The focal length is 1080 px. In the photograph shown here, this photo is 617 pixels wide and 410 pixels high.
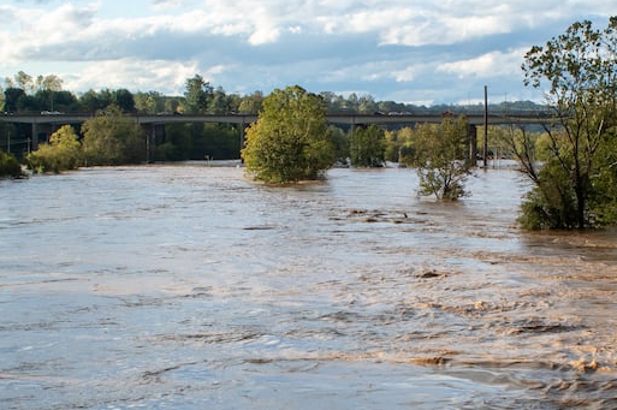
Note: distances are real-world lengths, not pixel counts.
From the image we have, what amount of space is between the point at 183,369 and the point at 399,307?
712cm

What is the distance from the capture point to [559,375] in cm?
1569

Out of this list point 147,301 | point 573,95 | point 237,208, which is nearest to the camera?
point 147,301

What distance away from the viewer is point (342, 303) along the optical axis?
2337 centimetres

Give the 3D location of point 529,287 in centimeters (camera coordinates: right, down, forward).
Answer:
(536, 201, 2569)

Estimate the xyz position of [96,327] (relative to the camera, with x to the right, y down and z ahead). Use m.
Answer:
(-3.95, 2.31, 20.52)

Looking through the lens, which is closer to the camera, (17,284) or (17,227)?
(17,284)

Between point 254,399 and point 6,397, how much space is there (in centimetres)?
340

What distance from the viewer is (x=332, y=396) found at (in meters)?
14.7

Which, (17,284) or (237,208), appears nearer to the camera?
(17,284)

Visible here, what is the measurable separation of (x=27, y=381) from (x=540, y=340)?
8.51m

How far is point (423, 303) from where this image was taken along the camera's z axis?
23.1 metres

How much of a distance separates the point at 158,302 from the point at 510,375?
10237 mm

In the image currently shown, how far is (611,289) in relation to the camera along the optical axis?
25570mm

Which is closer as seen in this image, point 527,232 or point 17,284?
point 17,284

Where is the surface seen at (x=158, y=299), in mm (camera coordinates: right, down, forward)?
(-3316, 2115, 24197)

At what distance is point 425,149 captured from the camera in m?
70.3

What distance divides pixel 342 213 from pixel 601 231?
1634 cm

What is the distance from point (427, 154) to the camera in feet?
229

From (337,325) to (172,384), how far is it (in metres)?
5.48

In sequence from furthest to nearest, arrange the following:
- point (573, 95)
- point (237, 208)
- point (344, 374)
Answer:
1. point (237, 208)
2. point (573, 95)
3. point (344, 374)

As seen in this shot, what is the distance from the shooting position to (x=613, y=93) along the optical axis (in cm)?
4159

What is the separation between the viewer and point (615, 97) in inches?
1642
